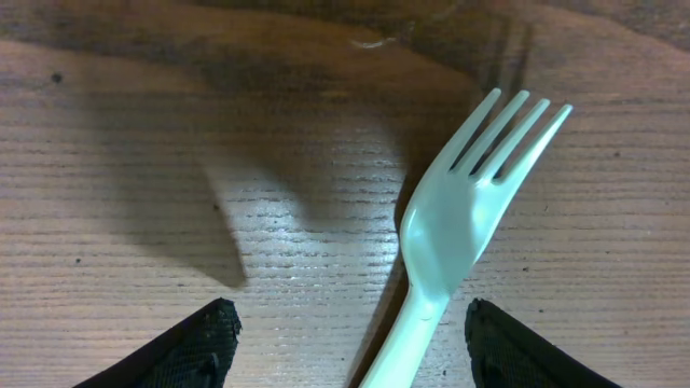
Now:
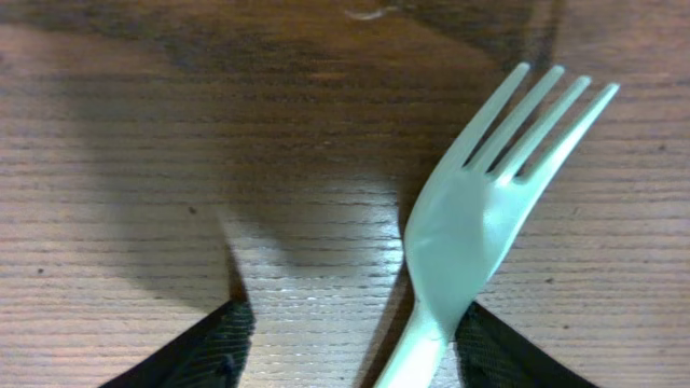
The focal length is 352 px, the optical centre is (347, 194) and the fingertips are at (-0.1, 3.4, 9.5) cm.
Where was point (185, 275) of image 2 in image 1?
[207, 264]
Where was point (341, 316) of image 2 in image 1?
[343, 301]
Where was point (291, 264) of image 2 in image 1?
[300, 254]
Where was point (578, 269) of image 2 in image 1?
[550, 259]
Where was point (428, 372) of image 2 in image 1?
[419, 352]
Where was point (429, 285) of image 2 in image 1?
[422, 273]
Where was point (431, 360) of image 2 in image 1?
[422, 340]
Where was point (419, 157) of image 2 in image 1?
[412, 163]
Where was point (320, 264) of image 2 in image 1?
[325, 254]
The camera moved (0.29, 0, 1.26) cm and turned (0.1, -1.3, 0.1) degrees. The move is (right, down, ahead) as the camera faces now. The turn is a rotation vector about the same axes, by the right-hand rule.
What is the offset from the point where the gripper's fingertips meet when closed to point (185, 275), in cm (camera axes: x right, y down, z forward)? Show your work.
In image 1: (207, 264)
Lens distortion: small
Without the rotation = (207, 264) rotated by (-0.1, 1.3, -0.1) degrees = (216, 264)
Disparity in x = 216 - 185 = 31 px
Pixels from centre = 216 - 347 = -131 px
Depth = (focal length * move right - pixels from centre * move ahead) / disparity = (352 * 0.29 - (-131) * 1.26) / 31 = (102.08 - (-165.06)) / 31 = 267.14 / 31 = 8.6 cm
Right of the camera = (x - centre x) * depth / focal length = (185 - 347) * 8.6 / 352 = -4.0 cm
Down from the camera = (y - centre y) * depth / focal length = (275 - 194) * 8.6 / 352 = 2.0 cm
From the fingertips = (right, down, depth) - fingertips = (-4.0, 2.0, 8.6) - (-0.1, 3.4, 9.5) = (-3.9, -1.4, -0.9) cm
Between the fingers? maybe
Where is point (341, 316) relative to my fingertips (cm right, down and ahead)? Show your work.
In image 1: (343, 301)
Lens distortion: small
Without the rotation = (343, 301) rotated by (-0.1, 1.3, -0.1) degrees = (351, 302)
Disparity in y = 302 - 316 = -14 px
Pixels from centre = 302 - 194 = 108 px
Depth = (focal length * move down - pixels from centre * move ahead) / disparity = (352 * 0 - 108 * 1.26) / (-14) = (0 - 136.08) / (-14) = -136.08 / (-14) = 9.7 cm
Right of the camera = (x - centre x) * depth / focal length = (341 - 347) * 9.7 / 352 = -0.2 cm
Down from the camera = (y - centre y) * depth / focal length = (316 - 194) * 9.7 / 352 = 3.4 cm
From the fingertips = (right, down, depth) - fingertips = (-0.2, 3.4, 9.7) - (-0.1, 3.4, 9.5) = (-0.1, 0.0, 0.2) cm
Between the fingers? yes
